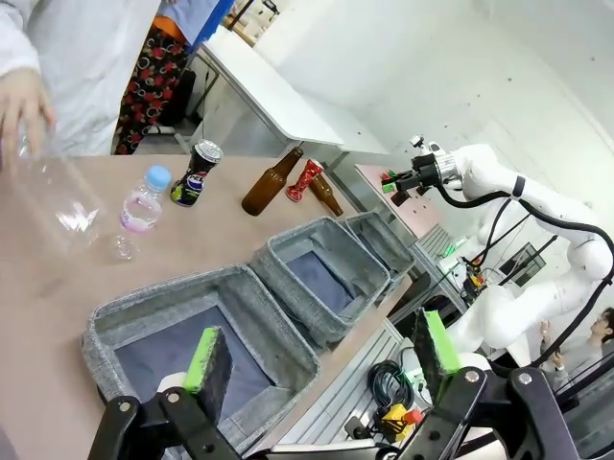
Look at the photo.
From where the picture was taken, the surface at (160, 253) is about 54.8 centimetres away.
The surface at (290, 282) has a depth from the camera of 59.3 centimetres.
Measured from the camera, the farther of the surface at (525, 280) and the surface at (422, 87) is the surface at (422, 87).
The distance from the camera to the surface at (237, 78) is 142.7 centimetres.
